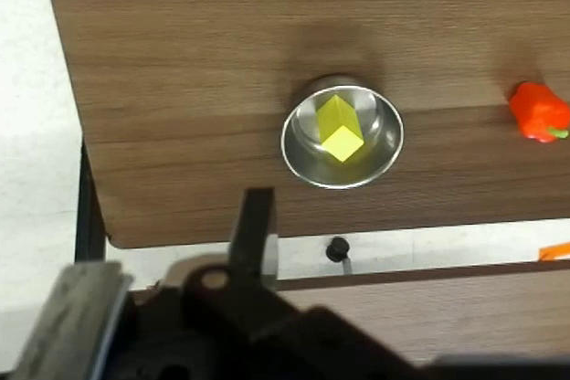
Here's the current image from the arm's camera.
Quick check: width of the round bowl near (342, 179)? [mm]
127 mm
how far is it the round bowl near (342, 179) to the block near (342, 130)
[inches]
3.1 in
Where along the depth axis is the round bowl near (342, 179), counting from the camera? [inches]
27.9 in
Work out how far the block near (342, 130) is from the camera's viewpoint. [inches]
25.6 in
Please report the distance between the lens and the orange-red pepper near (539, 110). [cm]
64.8 cm
